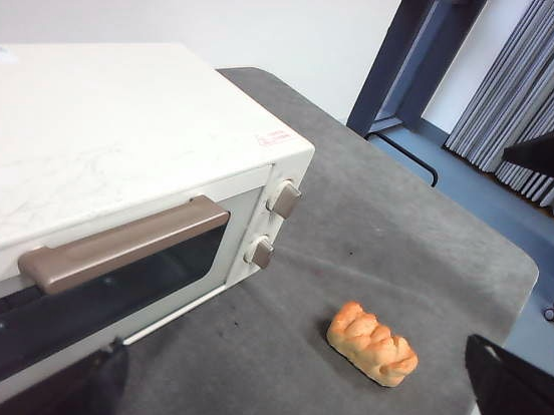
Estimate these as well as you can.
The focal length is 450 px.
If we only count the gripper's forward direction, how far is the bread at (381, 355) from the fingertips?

12.5 in

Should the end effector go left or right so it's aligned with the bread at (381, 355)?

Right

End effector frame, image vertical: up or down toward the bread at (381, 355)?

Down

